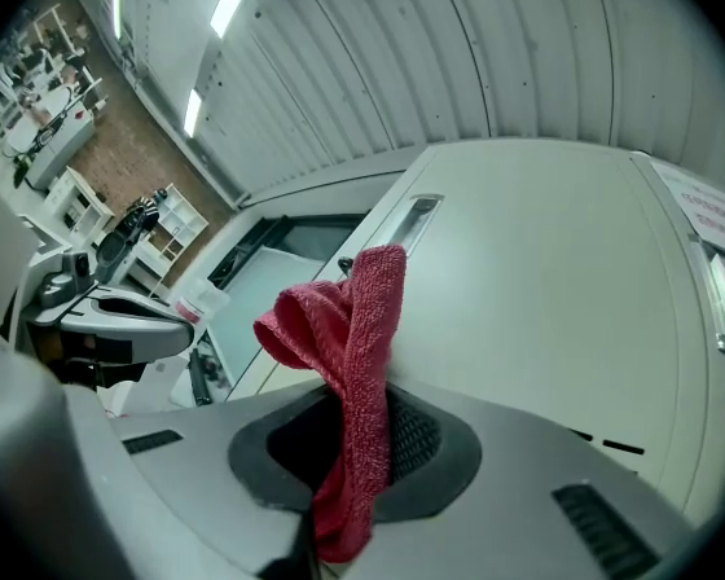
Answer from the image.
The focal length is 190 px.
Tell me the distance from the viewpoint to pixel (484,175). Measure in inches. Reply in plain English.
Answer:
It's roughly 7.2 in from the lens.
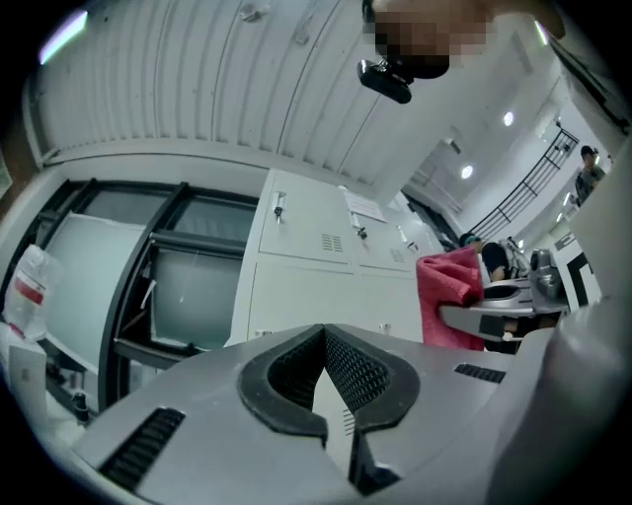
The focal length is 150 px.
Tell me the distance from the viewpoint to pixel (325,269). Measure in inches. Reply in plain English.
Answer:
It's roughly 15.3 in from the lens.
